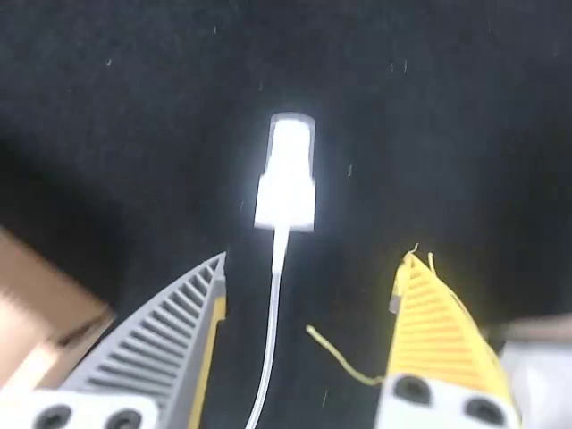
Question: Guess how far the black desk at pixel x=465, y=107 is from the lens. Answer in cm.
Answer: 19.2 cm.

Question: The black desk at pixel x=465, y=107 and pixel x=376, y=321: distance, in cm?
Answer: 10.8 cm.

Question: What is the depth value of pixel x=105, y=374, in cm?
Answer: 8.1 cm.

Question: Give me the depth of pixel x=376, y=321. Answer in cm.
Answer: 17.9 cm.

Question: Give an estimate of the distance between pixel x=90, y=202 and pixel x=462, y=281. Answer in cm.
Answer: 16.7 cm.

Question: I'm wondering how far pixel x=105, y=374 is from pixel x=107, y=126. Answer in cm.
Answer: 12.5 cm.

